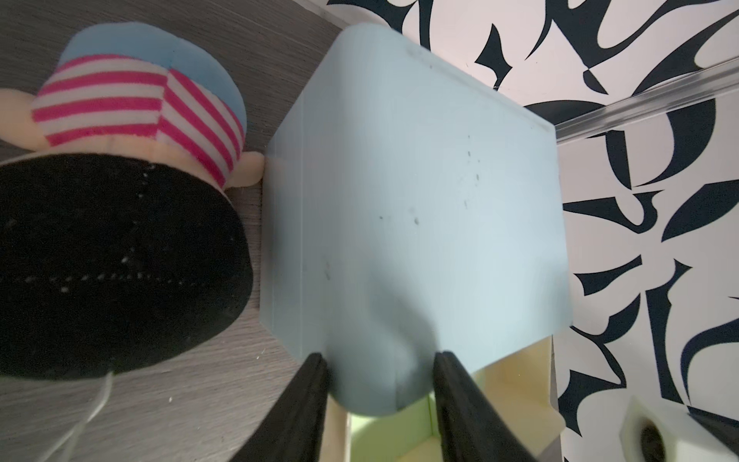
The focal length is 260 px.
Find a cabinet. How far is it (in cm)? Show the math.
Location: (399, 201)
Opposite edges: (394, 31), (422, 397)
Apparent size = √((422 − 394)² + (397 − 31)²) = 367 px
Physical size ≈ 13.1 cm
Depth = focal length × physical size / apparent size = 260 × 13.1 / 367 = 9.3 cm
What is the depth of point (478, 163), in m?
0.13
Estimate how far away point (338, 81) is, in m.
0.10
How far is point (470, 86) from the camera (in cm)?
13.6
